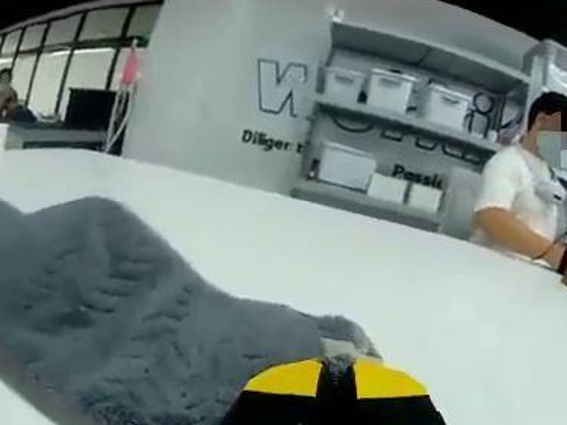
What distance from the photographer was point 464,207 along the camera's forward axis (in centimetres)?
121.0

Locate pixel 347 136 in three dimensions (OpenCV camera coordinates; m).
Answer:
(0.507, -0.616, 2.512)

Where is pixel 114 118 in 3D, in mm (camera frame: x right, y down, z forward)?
(-1576, -845, 2555)

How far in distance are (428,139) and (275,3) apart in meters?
1.814

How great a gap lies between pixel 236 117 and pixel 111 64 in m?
2.227

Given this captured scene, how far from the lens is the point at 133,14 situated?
3185mm

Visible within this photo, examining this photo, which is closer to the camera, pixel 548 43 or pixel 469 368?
pixel 469 368

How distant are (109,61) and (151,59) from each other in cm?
139.4

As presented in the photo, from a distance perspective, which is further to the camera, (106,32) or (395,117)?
(106,32)

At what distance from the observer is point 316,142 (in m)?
2.559

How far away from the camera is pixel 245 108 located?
262.9cm

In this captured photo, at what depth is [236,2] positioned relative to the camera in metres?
2.416

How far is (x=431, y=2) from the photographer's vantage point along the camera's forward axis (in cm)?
218.6

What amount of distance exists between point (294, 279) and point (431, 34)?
277.3 centimetres

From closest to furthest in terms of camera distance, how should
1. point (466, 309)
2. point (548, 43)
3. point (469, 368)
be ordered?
point (469, 368)
point (466, 309)
point (548, 43)

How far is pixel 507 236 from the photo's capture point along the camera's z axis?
0.810 m

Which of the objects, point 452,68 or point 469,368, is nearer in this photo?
point 469,368

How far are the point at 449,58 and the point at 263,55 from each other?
60.05 inches

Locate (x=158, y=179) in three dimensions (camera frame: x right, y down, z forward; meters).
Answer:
(-0.331, -0.086, 0.792)

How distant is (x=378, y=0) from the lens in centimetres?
229.4

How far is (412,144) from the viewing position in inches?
95.22

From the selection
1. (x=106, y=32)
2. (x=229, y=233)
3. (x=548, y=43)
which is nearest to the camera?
(x=229, y=233)

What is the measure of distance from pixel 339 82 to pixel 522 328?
79.20 inches
